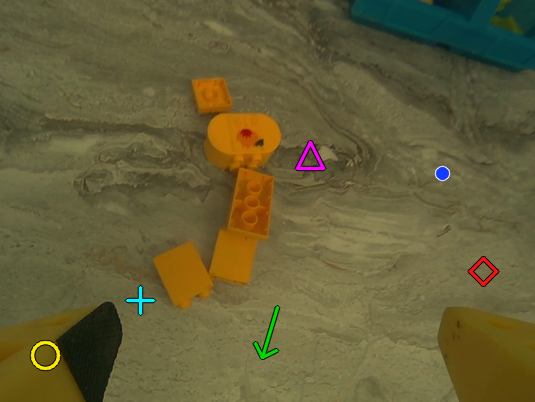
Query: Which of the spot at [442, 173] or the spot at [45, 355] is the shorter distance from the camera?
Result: The spot at [45, 355].
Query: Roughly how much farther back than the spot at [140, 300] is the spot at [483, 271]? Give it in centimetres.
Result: About 9.9 cm.
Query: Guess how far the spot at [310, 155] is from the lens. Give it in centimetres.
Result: About 32.8 cm.
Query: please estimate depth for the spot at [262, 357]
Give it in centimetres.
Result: About 24.9 cm.
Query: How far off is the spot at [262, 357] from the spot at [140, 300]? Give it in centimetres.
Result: About 10.1 cm.
